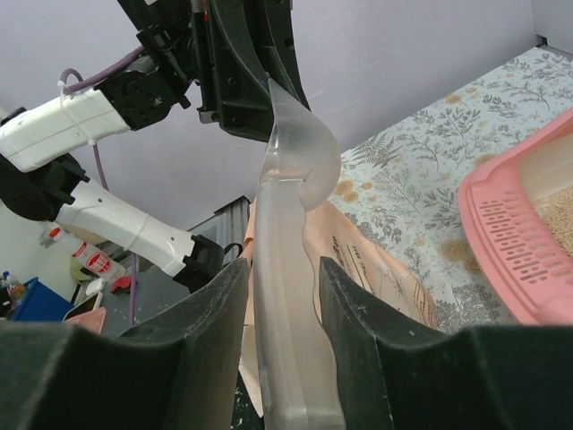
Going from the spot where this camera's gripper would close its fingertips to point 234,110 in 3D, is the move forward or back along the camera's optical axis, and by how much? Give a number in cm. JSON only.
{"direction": "forward", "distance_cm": 12.4}

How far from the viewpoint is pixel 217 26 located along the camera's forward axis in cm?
24.5

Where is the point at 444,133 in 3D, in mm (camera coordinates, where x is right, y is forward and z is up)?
(307, 681, 166)

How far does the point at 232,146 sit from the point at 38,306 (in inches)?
79.78

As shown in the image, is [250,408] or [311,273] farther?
[250,408]

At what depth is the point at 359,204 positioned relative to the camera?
671mm

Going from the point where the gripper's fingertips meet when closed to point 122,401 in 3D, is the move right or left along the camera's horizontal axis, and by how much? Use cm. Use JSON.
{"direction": "left", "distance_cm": 2.0}

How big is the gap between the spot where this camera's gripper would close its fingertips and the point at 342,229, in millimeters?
233

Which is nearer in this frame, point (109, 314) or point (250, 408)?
point (250, 408)

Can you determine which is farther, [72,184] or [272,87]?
[72,184]

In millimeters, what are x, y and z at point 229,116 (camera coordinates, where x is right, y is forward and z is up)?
(-45, 274, 80)

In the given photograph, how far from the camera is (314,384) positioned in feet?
0.346

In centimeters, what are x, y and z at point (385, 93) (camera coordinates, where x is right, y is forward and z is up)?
(22.0, 78.3, 28.0)

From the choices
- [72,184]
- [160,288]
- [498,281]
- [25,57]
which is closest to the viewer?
[498,281]

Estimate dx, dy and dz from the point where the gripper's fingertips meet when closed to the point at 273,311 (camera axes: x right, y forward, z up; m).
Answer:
(-0.003, -0.033, -0.011)

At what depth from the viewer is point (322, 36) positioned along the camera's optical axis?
27.25 inches

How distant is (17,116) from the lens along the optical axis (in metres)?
0.428

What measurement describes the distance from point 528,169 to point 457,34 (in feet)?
1.411

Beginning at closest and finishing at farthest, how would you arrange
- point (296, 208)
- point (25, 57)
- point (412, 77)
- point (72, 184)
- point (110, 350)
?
point (110, 350) < point (296, 208) < point (72, 184) < point (25, 57) < point (412, 77)

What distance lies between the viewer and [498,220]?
1.304 feet

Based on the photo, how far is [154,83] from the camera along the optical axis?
337 millimetres

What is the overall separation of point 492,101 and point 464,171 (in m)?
0.191

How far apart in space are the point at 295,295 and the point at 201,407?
5.4 centimetres

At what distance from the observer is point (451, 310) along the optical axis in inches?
17.73

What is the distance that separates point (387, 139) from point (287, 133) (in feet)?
2.118

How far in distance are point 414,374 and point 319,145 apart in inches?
5.68

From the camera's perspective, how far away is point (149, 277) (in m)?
0.893
